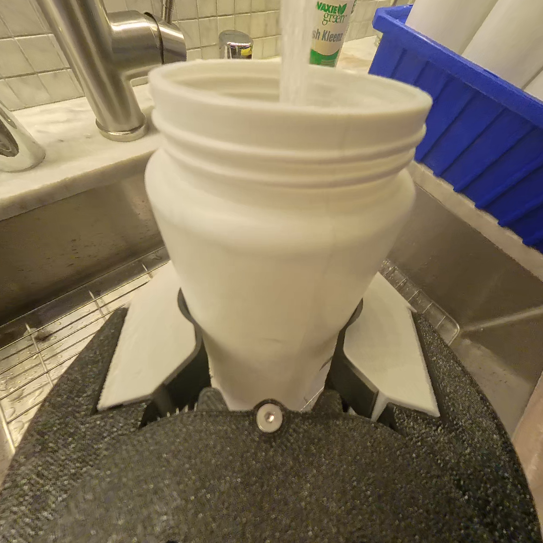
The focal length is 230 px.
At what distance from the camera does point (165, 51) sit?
0.723ft

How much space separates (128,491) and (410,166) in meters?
0.396

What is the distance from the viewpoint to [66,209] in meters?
0.240

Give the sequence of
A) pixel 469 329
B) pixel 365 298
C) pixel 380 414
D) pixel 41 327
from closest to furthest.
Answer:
1. pixel 380 414
2. pixel 365 298
3. pixel 41 327
4. pixel 469 329

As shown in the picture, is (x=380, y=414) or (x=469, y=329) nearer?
(x=380, y=414)

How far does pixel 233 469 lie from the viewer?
44 mm

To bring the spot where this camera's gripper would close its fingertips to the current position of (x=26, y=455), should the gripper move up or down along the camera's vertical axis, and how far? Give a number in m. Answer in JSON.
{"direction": "down", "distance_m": 0.054}

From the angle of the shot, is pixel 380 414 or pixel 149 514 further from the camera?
pixel 380 414

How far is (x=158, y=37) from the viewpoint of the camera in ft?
0.701

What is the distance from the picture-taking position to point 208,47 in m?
0.318

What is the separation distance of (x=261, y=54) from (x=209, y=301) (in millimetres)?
477

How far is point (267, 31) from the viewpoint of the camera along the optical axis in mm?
352

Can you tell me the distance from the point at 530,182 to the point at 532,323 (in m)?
0.176

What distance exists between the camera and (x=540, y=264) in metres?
0.265

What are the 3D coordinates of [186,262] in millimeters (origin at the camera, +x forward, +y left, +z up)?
(53, 20, 2)

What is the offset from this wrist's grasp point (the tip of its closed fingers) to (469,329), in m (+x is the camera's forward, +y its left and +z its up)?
(0.216, -0.320, -0.108)

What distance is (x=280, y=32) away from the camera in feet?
1.194

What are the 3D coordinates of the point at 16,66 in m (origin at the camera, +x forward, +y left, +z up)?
(0.227, 0.254, 0.204)

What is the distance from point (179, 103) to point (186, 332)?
6.4cm

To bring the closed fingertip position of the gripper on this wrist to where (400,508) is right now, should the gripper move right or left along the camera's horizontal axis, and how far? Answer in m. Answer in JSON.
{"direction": "right", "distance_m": 0.023}

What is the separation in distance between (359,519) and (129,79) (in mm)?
329

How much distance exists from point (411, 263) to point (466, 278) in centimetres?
8.1

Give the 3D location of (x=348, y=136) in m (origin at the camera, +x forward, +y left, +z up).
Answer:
(0.035, -0.012, 0.021)

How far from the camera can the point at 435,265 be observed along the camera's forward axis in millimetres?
365

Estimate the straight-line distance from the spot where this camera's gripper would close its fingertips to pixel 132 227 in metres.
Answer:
0.256

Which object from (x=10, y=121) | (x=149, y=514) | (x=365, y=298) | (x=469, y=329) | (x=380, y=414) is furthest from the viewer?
(x=469, y=329)
